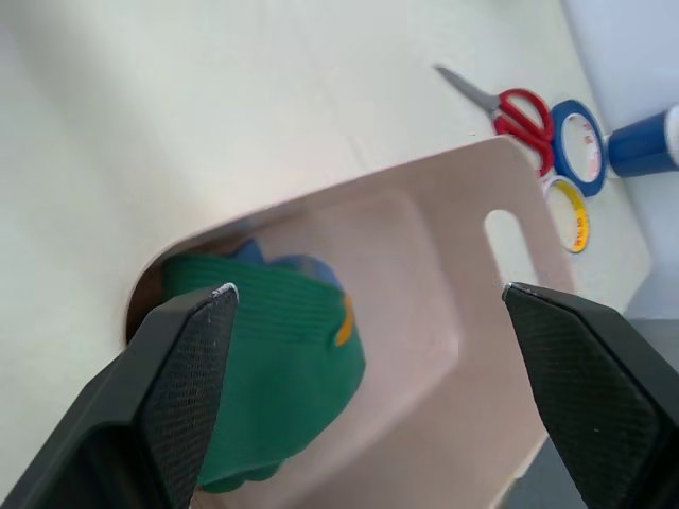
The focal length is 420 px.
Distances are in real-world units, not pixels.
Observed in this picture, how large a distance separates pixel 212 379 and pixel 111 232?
15.0 cm

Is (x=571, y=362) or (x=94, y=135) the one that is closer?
(x=571, y=362)

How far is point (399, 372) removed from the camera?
11.21 inches

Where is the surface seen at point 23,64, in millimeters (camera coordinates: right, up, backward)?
(-144, 86, -189)

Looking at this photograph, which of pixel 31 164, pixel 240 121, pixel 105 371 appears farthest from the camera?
pixel 240 121

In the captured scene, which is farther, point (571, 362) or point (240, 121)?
point (240, 121)

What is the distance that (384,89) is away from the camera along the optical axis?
0.316m

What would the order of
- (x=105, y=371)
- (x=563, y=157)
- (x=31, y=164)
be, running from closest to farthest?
(x=105, y=371)
(x=31, y=164)
(x=563, y=157)

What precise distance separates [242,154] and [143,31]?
0.081m

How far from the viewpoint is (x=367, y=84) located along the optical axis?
0.307 m

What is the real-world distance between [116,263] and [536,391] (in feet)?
0.623

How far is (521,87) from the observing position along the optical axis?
1.390 feet

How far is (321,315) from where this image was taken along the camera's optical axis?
0.637ft

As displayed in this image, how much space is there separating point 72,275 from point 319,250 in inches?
5.21

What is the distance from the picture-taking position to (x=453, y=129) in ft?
1.171

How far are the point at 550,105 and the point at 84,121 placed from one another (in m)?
0.450

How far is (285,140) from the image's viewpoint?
26.3 centimetres

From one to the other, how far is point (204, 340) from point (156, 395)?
0.020m

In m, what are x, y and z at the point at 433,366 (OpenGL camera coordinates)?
(0.069, -0.082, -0.297)

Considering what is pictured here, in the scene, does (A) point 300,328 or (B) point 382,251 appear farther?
(B) point 382,251

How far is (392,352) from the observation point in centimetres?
28.4

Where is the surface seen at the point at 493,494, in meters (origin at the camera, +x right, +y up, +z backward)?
(0.069, -0.106, -0.179)

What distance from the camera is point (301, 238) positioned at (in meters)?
0.256
